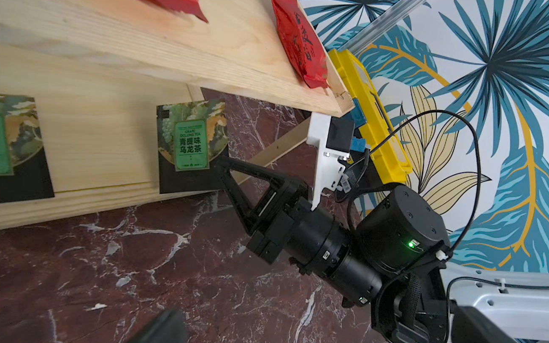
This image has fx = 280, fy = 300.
Between the spot at (44, 285) and the spot at (375, 26), the greater distance from the camera belongs to the spot at (375, 26).
The camera depth at the spot at (338, 233) is 280mm.
Of the two, the spot at (371, 140) and the spot at (85, 181), the farther is the spot at (371, 140).
The range from the camera to the spot at (517, 211) is 601mm.
The camera is separated from the spot at (374, 180) by 642mm.
The actual distance between the spot at (517, 211) and the spot at (44, 285) is close to 835mm.
